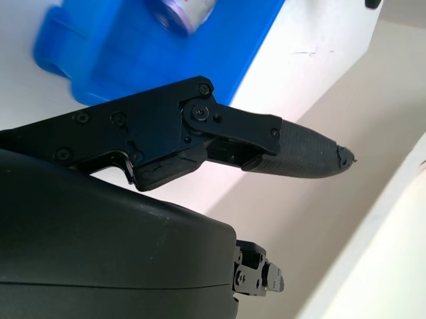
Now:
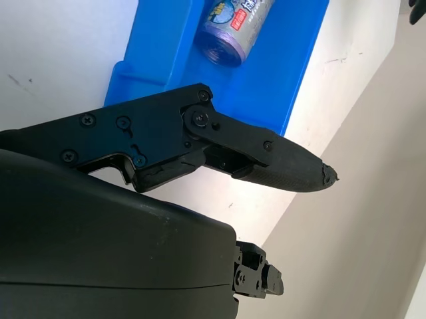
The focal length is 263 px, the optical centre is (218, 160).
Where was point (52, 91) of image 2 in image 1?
out of view
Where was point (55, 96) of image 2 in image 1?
out of view
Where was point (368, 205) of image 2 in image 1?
[312, 197]
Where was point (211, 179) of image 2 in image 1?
hidden
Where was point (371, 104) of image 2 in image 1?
[336, 102]
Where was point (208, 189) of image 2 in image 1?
hidden
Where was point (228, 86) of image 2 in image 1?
[182, 57]
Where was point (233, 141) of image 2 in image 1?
moved
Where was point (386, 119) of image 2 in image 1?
[345, 120]
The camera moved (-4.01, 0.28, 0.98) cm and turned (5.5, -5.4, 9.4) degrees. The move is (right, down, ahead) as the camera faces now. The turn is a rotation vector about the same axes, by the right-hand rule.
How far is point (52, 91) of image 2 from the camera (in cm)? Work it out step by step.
In image 1: out of view, so can't triangulate
Depth: about 17.5 cm
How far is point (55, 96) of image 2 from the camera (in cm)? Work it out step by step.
In image 1: out of view, so can't triangulate
Depth: about 17.7 cm
